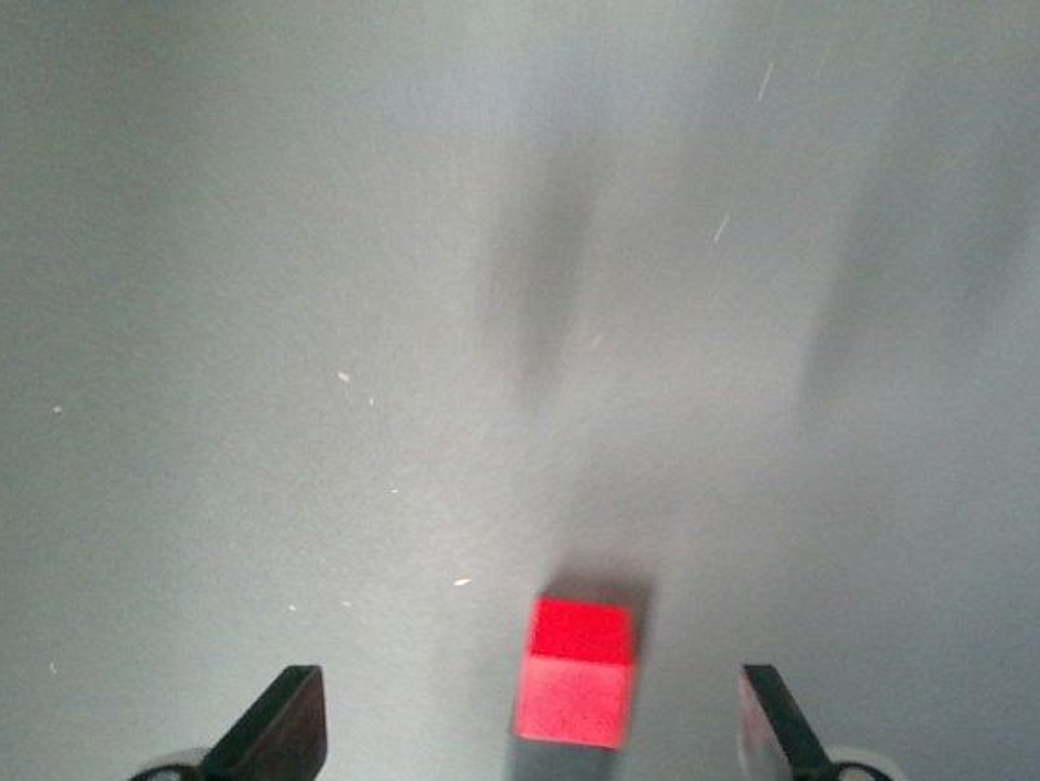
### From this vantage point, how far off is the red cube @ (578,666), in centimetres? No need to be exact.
24

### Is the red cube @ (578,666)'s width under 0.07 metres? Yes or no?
Yes.

